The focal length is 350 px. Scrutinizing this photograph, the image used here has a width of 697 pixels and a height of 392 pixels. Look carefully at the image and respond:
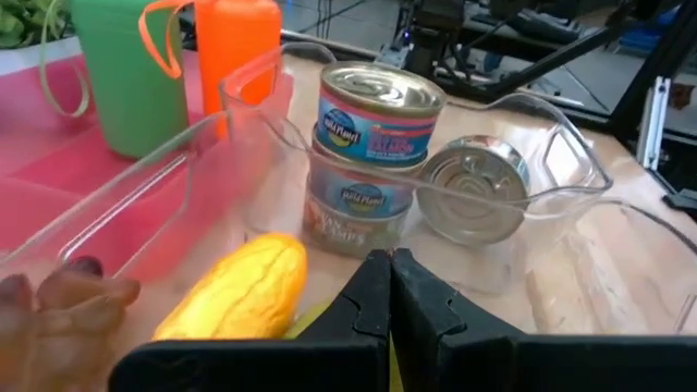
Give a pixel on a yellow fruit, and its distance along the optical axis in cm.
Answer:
(241, 294), 16.3 cm

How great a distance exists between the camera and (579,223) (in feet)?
1.232

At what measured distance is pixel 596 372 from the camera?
0.035 meters

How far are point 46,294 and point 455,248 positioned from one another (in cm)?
27.3

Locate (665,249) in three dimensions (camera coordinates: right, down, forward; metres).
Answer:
(0.330, 0.053, 0.366)

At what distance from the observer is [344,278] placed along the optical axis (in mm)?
258

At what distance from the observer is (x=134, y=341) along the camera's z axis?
19.2 centimetres

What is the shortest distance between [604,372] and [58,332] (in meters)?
0.201

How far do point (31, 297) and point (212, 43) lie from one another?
0.223m

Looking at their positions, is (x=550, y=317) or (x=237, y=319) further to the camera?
(x=550, y=317)

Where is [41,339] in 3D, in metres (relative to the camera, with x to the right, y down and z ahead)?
(-0.135, 0.061, 0.152)

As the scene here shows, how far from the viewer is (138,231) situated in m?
0.201

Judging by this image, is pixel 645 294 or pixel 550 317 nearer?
pixel 550 317

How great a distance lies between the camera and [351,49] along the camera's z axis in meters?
0.695

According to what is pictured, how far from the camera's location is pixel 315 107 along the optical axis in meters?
0.485

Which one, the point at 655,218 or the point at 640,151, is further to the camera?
the point at 640,151

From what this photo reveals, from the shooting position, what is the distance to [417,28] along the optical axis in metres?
0.615

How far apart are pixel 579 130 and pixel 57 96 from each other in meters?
0.722
